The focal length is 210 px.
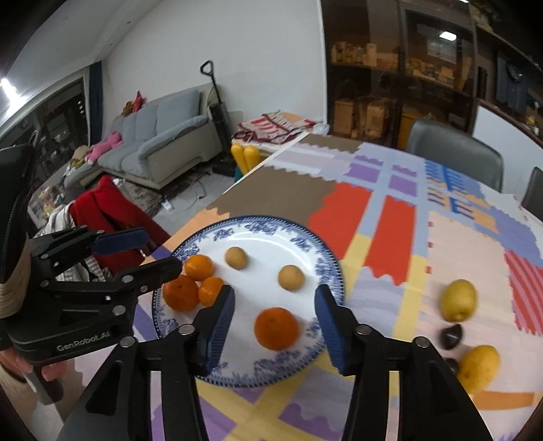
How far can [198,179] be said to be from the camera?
1.90 m

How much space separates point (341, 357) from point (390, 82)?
1263mm

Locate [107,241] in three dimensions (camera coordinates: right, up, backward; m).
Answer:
(-0.135, -0.006, -0.129)

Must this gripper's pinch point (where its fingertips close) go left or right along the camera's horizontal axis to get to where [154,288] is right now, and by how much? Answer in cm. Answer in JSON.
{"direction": "left", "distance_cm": 7.5}

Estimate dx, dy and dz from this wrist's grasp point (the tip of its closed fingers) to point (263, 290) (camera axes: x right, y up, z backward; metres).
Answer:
(-0.013, -0.023, -0.088)

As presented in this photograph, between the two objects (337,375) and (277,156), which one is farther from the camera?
(277,156)

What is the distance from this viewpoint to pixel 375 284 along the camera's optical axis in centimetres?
21.1

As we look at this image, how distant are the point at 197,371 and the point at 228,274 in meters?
0.17

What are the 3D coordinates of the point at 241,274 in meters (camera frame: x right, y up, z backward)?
(-0.038, -0.046, -0.234)

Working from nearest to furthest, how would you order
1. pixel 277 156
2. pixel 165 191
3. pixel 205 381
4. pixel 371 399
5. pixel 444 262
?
pixel 371 399 < pixel 205 381 < pixel 444 262 < pixel 277 156 < pixel 165 191

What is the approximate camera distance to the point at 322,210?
30.8 cm

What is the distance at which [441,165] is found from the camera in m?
0.41

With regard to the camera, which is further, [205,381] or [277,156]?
[277,156]

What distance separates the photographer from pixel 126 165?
1.65 m

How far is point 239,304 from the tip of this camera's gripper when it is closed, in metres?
0.09

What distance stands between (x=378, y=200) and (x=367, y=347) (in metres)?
0.30

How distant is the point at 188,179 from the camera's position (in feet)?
6.30

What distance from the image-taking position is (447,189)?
1.095 feet

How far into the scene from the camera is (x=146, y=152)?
126.2 cm

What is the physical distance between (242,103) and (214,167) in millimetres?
678

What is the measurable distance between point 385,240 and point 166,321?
0.28 metres

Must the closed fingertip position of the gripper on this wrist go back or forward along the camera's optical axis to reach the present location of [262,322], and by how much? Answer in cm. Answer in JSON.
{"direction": "forward", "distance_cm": 3.4}

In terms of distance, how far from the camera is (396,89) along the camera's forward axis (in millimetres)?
782

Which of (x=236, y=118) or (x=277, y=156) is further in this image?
(x=236, y=118)

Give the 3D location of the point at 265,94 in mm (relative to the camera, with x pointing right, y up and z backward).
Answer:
(-76, 1131, -1431)

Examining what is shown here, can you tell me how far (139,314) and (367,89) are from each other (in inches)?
52.33

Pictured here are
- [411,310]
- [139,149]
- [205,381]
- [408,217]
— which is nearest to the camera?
[205,381]
